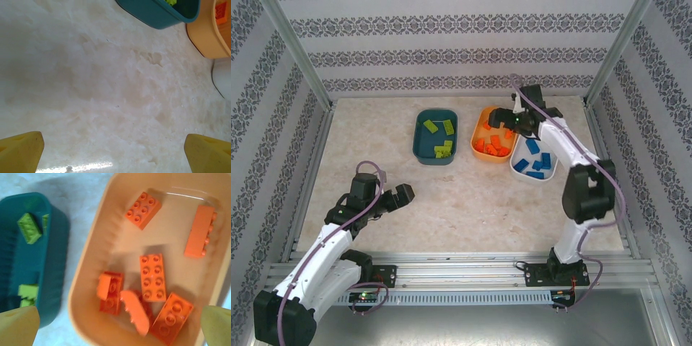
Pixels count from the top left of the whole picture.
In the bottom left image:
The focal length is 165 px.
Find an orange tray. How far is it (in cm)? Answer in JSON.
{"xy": [79, 288], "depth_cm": 22.6}
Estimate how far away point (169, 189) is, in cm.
24.0
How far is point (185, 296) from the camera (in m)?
0.22
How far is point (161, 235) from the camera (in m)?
0.25
